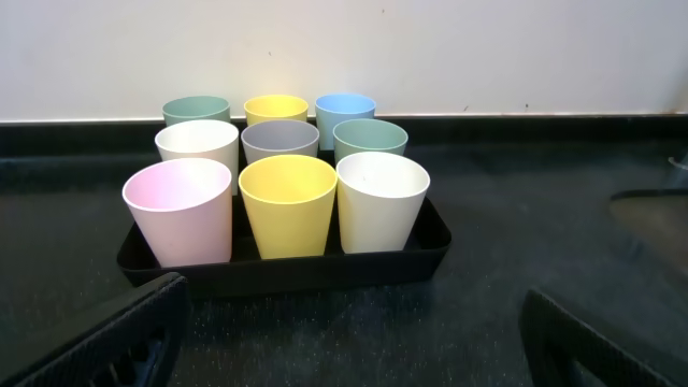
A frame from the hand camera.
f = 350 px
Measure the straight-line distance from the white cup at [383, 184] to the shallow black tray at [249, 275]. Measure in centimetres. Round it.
Somewhere around 13 centimetres.
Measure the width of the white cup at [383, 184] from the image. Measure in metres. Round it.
Approximately 0.06 metres.
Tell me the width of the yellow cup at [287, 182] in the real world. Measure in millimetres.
roughly 63 millimetres
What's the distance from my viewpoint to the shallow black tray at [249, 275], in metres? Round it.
0.26 metres, roughly.
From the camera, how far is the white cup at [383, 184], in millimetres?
The camera is 304 millimetres from the white cup at [383, 184].
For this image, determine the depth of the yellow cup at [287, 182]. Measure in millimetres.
Around 301 millimetres.
